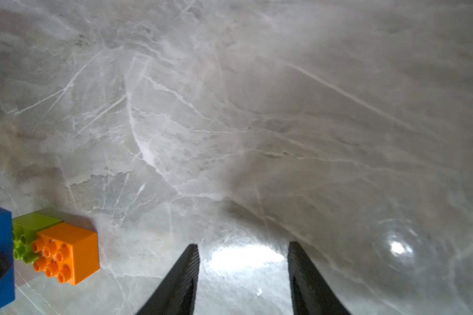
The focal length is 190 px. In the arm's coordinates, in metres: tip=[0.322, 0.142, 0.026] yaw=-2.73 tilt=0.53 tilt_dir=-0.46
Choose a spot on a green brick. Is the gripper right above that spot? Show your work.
Green brick: at (31, 222)
Spot straight below the gripper: (249, 237)
Offset right in the picture ~ -0.203 m
Offset up in the picture ~ -0.018 m, ignoring height (the point only appears above the landing spot because of the viewpoint)
Picture right, in the arm's axes = (cos(yaw), sin(yaw)) = (cos(-2.73), sin(-2.73)) = (-0.916, -0.400)
Picture up, in the arm's axes = (-sin(yaw), cos(yaw)) = (0.400, -0.916)
Move = offset right * picture right + offset up * picture up = -0.203 * (-0.916, -0.400) + (-0.018) * (0.400, -0.916) = (0.179, 0.098) m
New position = tip + move = (0.322, 0.142) + (0.179, 0.098) = (0.501, 0.240) m
Distance to move = sqrt(0.179**2 + 0.098**2) = 0.204 m
Lined up (within 0.02 m)? 0.204 >= 0.02, so no
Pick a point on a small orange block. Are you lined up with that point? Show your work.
Small orange block: at (66, 244)
Spot straight below the gripper: (249, 237)
Offset right in the picture ~ -0.143 m
Offset up in the picture ~ -0.023 m
Picture right, in the arm's axes = (cos(yaw), sin(yaw)) = (cos(-2.73), sin(-2.73)) = (-0.916, -0.400)
Picture up, in the arm's axes = (-sin(yaw), cos(yaw)) = (0.400, -0.916)
Move = offset right * picture right + offset up * picture up = -0.143 * (-0.916, -0.400) + (-0.023) * (0.400, -0.916) = (0.122, 0.078) m
New position = tip + move = (0.322, 0.142) + (0.122, 0.078) = (0.444, 0.220) m
Distance to move = sqrt(0.122**2 + 0.078**2) = 0.145 m
Lined up (within 0.02 m)? 0.145 >= 0.02, so no
